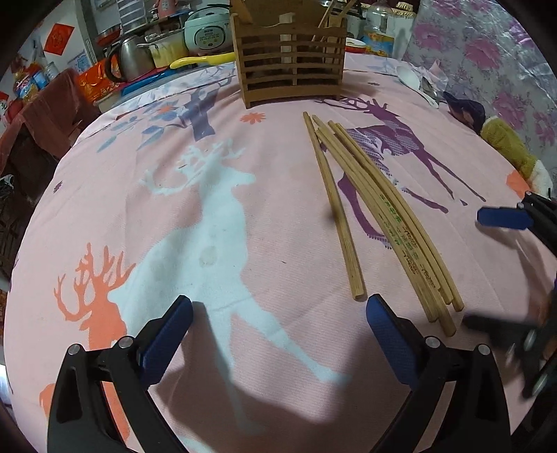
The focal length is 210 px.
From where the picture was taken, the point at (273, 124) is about 213 millimetres away.
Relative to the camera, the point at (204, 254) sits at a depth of 129 millimetres.
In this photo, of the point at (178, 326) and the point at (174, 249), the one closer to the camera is the point at (178, 326).
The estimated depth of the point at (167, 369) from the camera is 89 millimetres.
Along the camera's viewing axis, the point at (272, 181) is 162 millimetres out.
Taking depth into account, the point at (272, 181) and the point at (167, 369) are 148 millimetres apart.
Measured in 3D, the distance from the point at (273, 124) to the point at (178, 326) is 213 millimetres.
